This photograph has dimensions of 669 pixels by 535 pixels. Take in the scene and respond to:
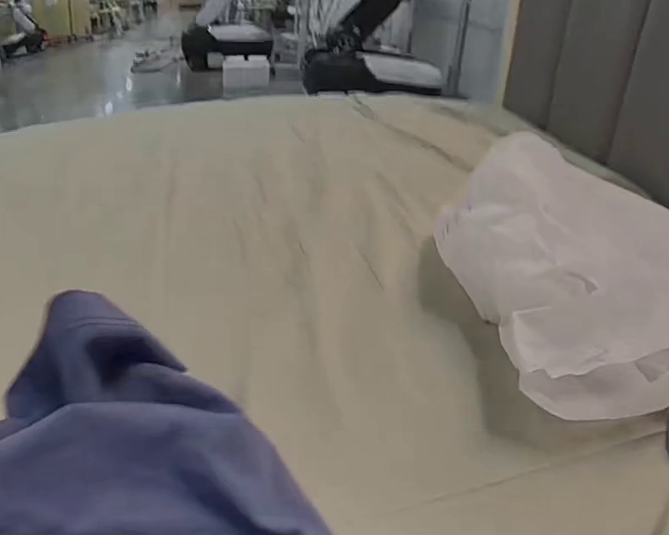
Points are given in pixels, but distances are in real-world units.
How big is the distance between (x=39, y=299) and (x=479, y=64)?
10.307ft

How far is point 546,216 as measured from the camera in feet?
1.037

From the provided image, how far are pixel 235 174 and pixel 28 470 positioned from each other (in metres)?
0.393

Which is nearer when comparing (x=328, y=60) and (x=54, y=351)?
(x=54, y=351)

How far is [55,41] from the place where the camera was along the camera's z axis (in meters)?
5.631

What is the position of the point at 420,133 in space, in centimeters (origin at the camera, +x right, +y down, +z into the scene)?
(12.4, -19.7, 68.9)

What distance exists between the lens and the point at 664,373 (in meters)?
0.258

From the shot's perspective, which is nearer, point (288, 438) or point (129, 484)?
point (129, 484)

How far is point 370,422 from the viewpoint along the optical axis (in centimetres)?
24.4

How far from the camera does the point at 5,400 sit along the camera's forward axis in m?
0.215

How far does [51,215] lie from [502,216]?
15.90 inches

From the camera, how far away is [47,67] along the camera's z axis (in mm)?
4510

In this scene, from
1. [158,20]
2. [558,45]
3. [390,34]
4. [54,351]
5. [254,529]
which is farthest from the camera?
[158,20]

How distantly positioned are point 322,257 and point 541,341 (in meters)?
0.180

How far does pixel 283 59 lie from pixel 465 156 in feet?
11.904

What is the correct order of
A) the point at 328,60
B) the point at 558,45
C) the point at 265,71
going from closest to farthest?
the point at 558,45 < the point at 328,60 < the point at 265,71

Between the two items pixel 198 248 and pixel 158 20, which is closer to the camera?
pixel 198 248

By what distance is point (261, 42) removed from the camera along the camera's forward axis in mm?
3514

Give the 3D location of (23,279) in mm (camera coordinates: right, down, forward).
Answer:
(-244, -1, 333)

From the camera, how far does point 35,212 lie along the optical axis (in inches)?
16.98

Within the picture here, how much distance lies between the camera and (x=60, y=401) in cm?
20.0

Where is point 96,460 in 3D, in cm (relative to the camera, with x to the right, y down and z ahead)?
(-10.4, 8.0, 18.0)

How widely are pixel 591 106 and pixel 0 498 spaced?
831 mm
